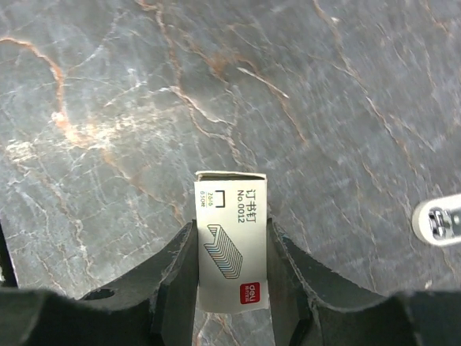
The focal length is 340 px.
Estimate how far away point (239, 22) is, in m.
0.197
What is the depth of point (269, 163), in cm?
19.6
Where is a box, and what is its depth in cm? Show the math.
Location: (230, 193)
Edge pixels: (230, 171), (232, 312)
Size in the image = sqrt((232 - 230)^2 + (312 - 171)^2) = 141 px
True size: about 5.8 cm
Distance from the camera = focal length * true size / size in the image = 340 * 5.8 / 141 = 14.0 cm
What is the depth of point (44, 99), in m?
0.184
